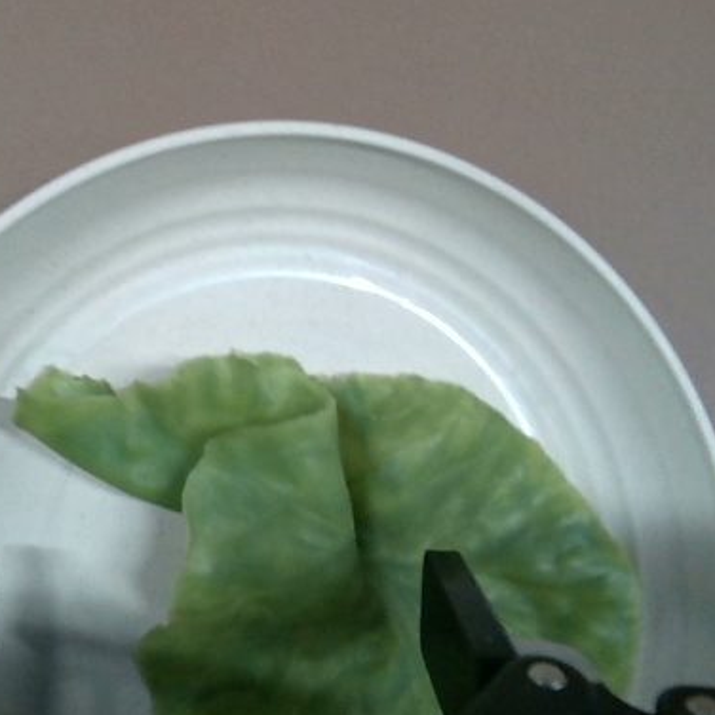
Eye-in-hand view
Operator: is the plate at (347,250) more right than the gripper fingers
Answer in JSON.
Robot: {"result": true}
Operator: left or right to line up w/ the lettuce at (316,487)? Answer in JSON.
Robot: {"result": "right"}
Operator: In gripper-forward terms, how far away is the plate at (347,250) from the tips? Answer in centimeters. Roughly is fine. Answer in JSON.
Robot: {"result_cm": 2}
